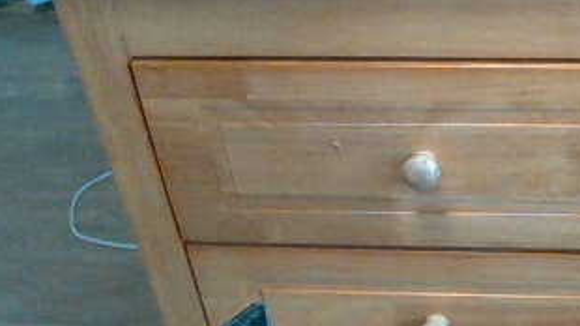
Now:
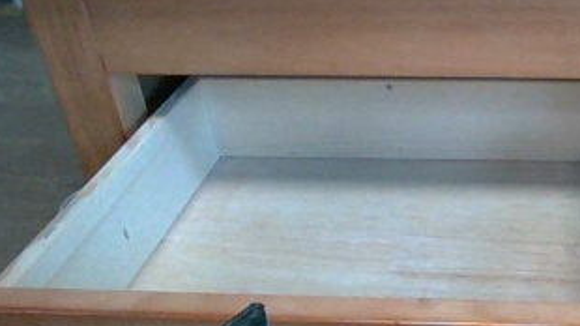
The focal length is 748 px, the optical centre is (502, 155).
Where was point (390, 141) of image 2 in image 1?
hidden
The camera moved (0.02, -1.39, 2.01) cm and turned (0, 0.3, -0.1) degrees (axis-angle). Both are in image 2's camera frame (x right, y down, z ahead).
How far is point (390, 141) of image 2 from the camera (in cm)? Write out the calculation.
Same point in image 1: hidden, so can't triangulate
Depth ≈ 56.0 cm
